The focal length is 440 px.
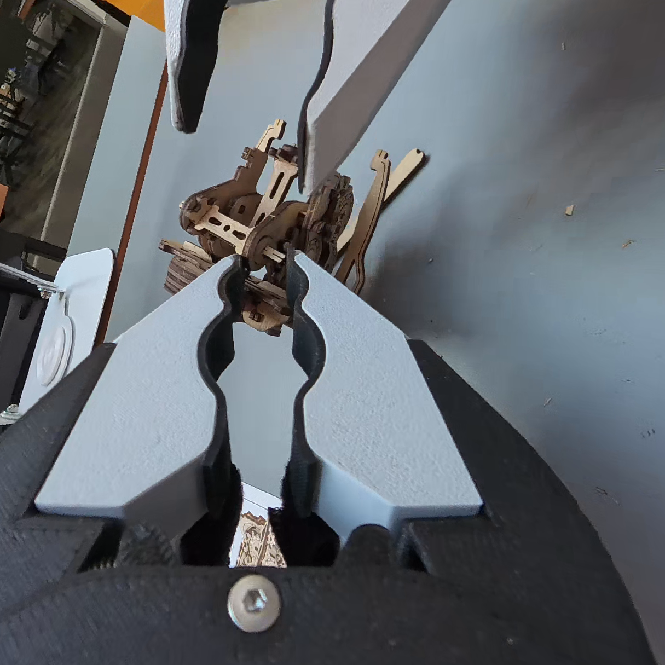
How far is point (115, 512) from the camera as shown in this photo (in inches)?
2.44

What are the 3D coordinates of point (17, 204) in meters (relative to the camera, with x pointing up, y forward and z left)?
(1.455, 4.379, 3.557)

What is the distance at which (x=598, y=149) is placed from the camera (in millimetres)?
153

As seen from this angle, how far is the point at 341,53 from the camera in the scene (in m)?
0.103

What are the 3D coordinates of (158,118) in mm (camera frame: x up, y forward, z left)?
(213, 397, 172)

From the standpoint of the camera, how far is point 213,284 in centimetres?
11.1

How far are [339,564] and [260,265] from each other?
10.3cm

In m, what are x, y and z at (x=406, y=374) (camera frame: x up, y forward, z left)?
(-0.007, 0.091, -0.013)

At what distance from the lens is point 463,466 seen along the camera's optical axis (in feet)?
0.247

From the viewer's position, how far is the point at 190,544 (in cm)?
21.0

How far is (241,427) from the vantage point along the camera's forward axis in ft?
0.763

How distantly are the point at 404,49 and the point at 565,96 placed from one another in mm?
89

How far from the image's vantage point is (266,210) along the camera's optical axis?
153 millimetres

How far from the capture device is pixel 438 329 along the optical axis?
176 millimetres
